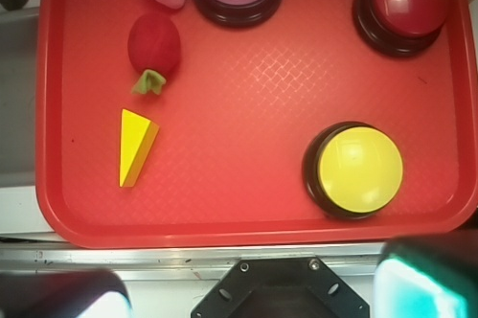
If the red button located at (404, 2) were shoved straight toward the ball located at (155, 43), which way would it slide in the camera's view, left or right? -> Left.
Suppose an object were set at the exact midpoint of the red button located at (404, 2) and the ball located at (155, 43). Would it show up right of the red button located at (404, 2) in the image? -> No.
